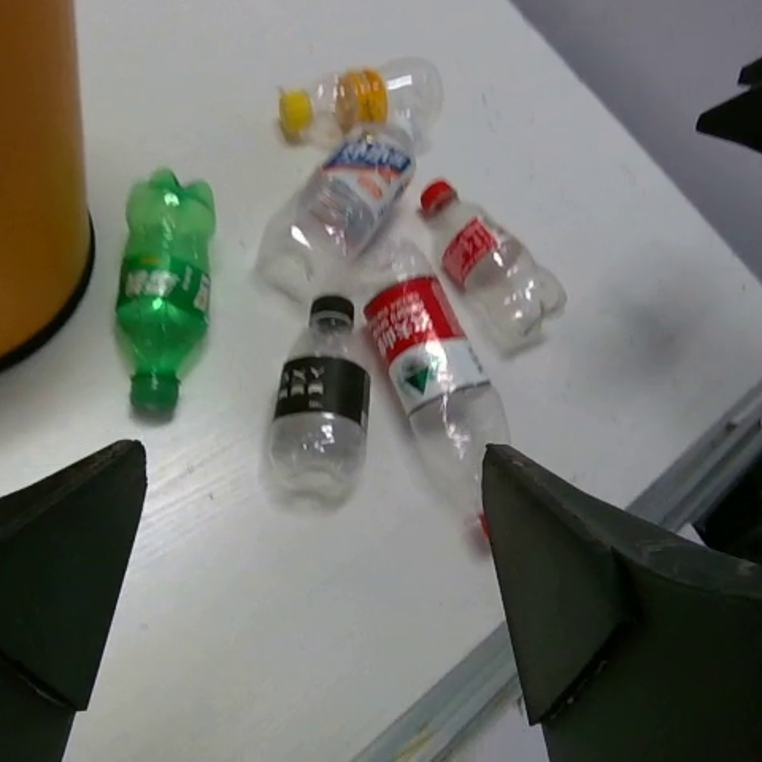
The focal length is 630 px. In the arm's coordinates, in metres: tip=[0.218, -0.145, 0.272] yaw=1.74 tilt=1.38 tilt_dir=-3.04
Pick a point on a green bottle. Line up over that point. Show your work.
Green bottle: pixel (162, 305)
Going straight down, the gripper lands at: (182, 608)
Gap right in the picture ≈ -0.039 m
Gap up in the picture ≈ 0.172 m
Picture right, in the arm's axes = (cos(yaw), sin(yaw)) = (cos(1.74), sin(1.74)) = (-0.168, 0.986)
Picture up, in the arm's axes = (-sin(yaw), cos(yaw)) = (-0.986, -0.168)
Move = gap right × picture right + gap up × picture up = -0.039 × (-0.168, 0.986) + 0.172 × (-0.986, -0.168) = (-0.163, -0.067) m
New position = tip + move = (0.218, -0.145) + (-0.163, -0.067) = (0.055, -0.212) m
Length of the move = √((-0.163)² + (-0.067)²) = 0.176 m
Lined up already (within 0.02 m)? 0.176 ≥ 0.02, so no
